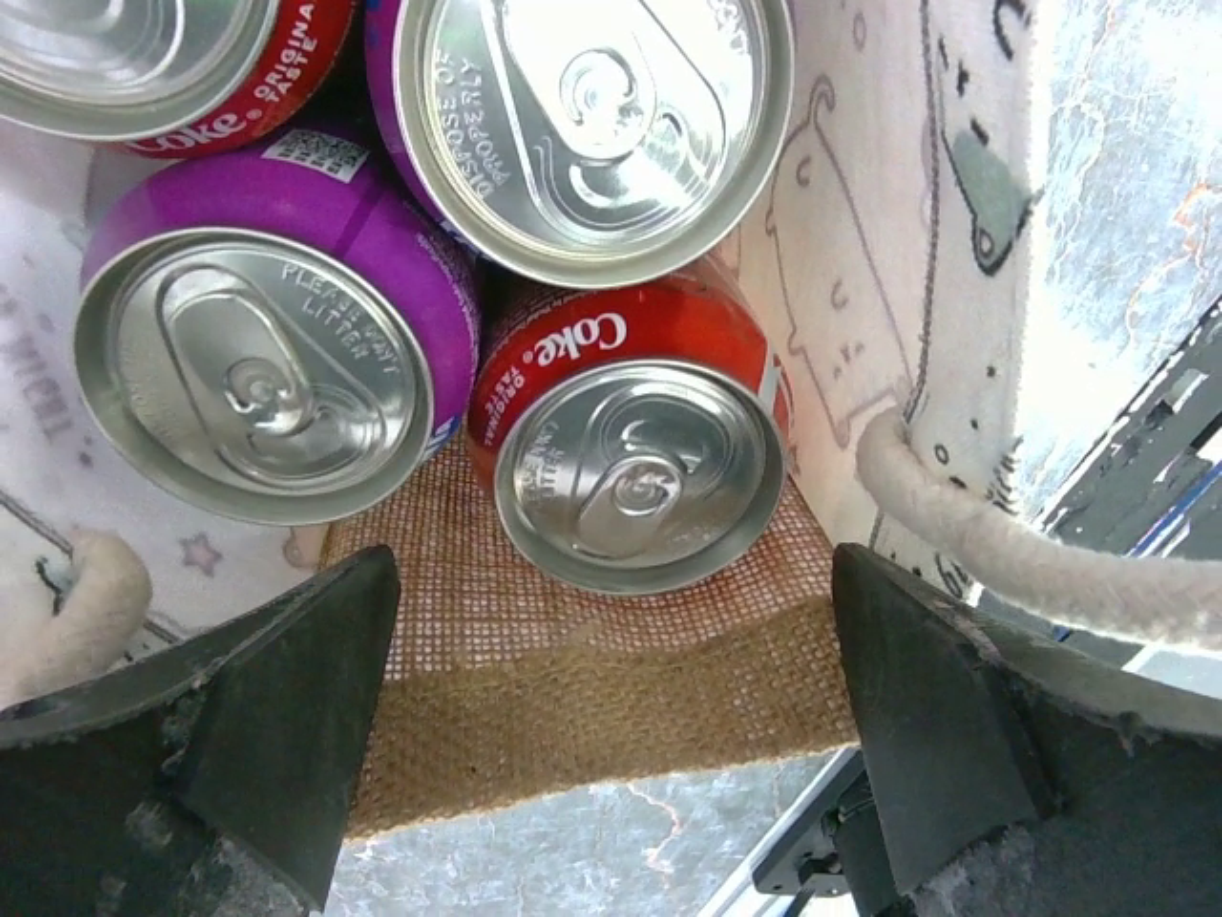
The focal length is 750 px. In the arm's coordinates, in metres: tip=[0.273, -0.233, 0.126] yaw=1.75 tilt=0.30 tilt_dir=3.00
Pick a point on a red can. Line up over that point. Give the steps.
Red can: pixel (631, 419)
Where the gripper would land: (610, 553)
Error right in the image ~ 0.004 m
Error up in the image ~ 0.033 m
Image right, in the arm's axes = (cos(yaw), sin(yaw)) = (cos(1.75), sin(1.75)) = (-0.178, 0.984)
Image up, in the arm's axes = (-sin(yaw), cos(yaw)) = (-0.984, -0.178)
Move = error right * image right + error up * image up = 0.004 * (-0.178, 0.984) + 0.033 * (-0.984, -0.178) = (-0.033, -0.002) m
Target = tip + move = (0.273, -0.233) + (-0.033, -0.002) = (0.240, -0.235) m
Distance to move = sqrt((-0.033)**2 + (-0.002)**2) = 0.033 m
Already lined up (within 0.02 m)? 0.033 >= 0.02, so no
